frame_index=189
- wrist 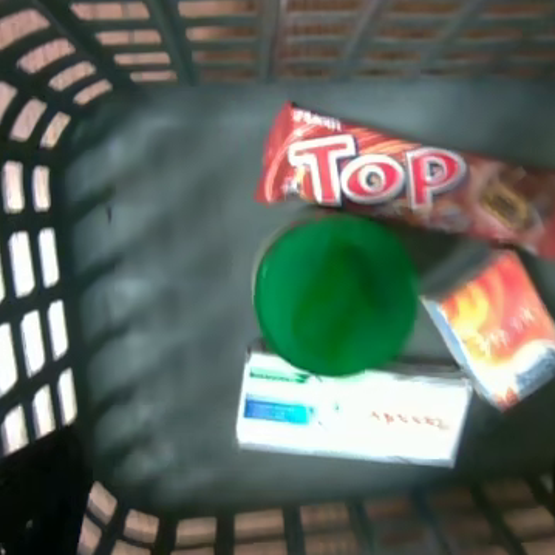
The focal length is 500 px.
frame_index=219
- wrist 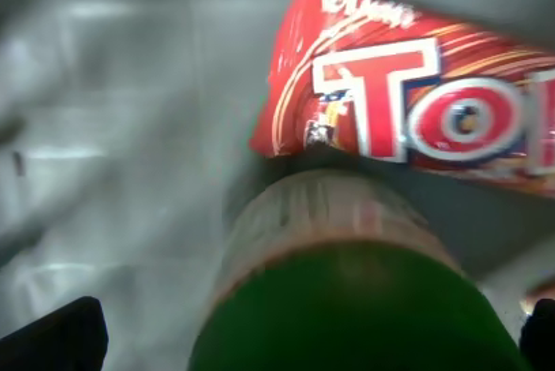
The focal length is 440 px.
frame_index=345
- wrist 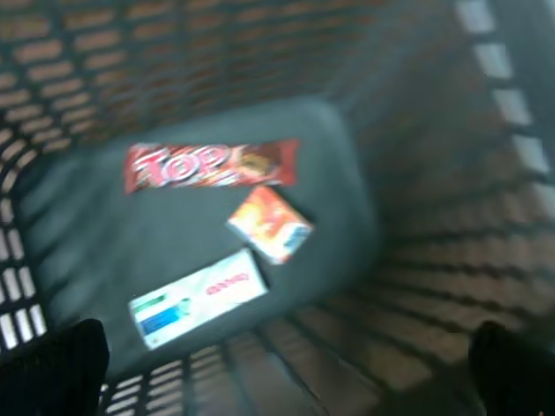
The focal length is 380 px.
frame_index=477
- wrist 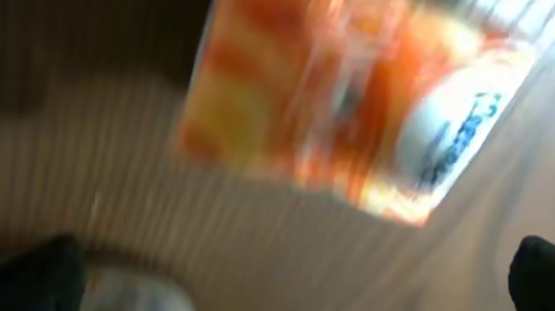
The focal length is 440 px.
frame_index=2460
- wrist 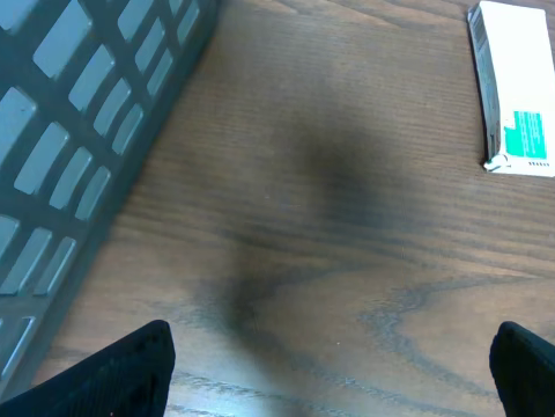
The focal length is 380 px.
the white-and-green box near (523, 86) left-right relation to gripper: Right
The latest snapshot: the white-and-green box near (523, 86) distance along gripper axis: 18.7 cm
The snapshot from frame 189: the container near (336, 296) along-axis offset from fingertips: 10.3 cm
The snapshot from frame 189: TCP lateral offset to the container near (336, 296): 0.7 cm right
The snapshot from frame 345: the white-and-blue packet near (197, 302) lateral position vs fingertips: 8.8 cm left
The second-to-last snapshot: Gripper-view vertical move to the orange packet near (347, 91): Up
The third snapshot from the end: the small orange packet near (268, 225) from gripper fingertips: 29.9 cm
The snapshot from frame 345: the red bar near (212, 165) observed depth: 39.7 cm
